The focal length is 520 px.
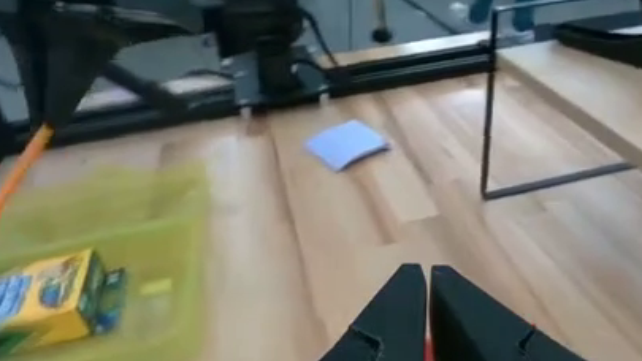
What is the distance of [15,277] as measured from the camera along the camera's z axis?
1.385 ft

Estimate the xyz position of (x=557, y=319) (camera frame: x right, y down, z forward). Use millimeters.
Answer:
(170, 100, 351)

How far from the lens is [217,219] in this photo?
0.52 m

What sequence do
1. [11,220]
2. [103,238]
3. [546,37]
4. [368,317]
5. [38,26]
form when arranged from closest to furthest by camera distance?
[368,317]
[38,26]
[546,37]
[103,238]
[11,220]

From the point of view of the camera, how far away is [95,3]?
353mm

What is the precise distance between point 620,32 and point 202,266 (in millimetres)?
390

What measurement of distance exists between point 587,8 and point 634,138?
0.563 ft

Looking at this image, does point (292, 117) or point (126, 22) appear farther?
point (292, 117)

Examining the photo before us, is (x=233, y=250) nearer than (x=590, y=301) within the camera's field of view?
No

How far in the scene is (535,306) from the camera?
1.194 ft

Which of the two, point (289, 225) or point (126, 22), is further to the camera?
point (289, 225)

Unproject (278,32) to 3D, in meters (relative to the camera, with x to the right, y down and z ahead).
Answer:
(-0.052, -0.189, 0.677)

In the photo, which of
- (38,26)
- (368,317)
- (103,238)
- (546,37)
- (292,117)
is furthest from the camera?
(292,117)

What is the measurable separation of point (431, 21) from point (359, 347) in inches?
128.86

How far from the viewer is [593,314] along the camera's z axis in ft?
1.14

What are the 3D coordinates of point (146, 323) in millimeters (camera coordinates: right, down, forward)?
(-130, 108, 402)

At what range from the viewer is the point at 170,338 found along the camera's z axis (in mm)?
353

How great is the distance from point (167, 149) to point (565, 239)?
477 millimetres

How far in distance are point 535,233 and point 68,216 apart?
1.511 ft

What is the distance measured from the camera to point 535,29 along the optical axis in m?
0.41

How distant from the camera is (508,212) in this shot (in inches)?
18.28

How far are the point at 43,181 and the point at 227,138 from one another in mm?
211

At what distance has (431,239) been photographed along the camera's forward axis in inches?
17.56
